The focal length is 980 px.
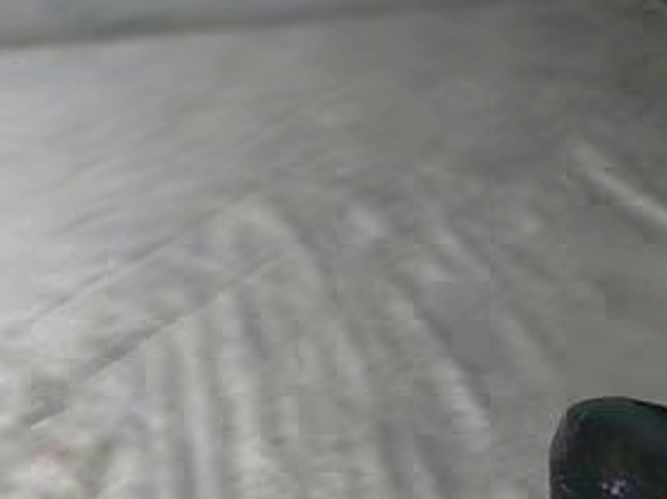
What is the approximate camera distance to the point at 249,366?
2.367ft

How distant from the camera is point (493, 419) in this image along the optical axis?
676 mm

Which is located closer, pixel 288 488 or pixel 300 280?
pixel 288 488

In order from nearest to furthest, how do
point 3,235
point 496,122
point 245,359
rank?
point 245,359
point 3,235
point 496,122

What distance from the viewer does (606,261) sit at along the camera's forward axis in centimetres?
86.1

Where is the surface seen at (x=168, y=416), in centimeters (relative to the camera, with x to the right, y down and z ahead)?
(-11.6, 11.7, 66.9)

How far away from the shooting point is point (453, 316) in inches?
30.89

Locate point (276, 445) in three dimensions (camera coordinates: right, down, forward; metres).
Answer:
(-0.039, 0.132, 0.646)

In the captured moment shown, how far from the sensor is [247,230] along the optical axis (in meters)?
0.90

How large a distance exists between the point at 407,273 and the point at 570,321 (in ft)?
0.45

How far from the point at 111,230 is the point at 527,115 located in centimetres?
48.9

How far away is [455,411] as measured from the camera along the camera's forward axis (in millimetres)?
683

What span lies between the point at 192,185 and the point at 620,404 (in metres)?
0.90

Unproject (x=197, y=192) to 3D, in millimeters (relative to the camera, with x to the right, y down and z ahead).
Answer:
(-137, -56, 968)

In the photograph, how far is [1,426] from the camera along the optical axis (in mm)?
654

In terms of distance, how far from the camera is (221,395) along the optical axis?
692 mm

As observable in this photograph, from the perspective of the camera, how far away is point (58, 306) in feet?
2.58

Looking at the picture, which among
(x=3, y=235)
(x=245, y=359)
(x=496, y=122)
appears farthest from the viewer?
(x=496, y=122)

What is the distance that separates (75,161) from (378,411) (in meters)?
0.51

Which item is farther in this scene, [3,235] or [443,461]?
[3,235]

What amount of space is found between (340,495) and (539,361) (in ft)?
0.68

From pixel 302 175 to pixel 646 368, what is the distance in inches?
15.91

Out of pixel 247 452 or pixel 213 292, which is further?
pixel 213 292
